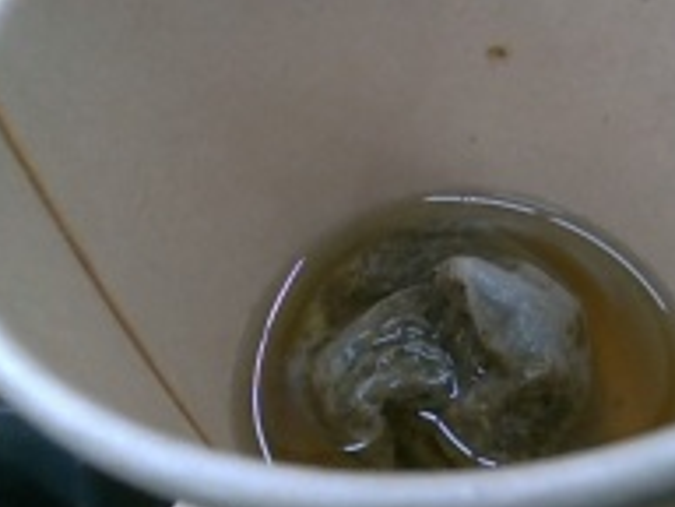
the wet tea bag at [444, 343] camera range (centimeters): 9.2
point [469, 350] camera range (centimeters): 9.1
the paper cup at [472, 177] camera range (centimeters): 11.1
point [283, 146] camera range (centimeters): 9.9
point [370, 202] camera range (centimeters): 11.3
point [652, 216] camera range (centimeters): 9.6
